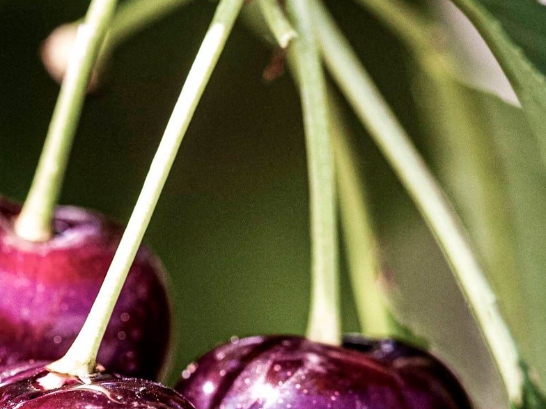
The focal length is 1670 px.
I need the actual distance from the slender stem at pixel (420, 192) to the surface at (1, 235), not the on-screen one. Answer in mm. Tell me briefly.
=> ~35 mm
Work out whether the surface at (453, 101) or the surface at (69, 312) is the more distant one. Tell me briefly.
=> The surface at (453, 101), it's more distant.
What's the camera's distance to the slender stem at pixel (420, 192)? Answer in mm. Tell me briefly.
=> 135 mm from the camera.
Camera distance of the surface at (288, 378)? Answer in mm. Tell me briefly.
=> 128 mm from the camera.
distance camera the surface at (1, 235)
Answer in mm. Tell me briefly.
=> It's roughly 139 mm from the lens.
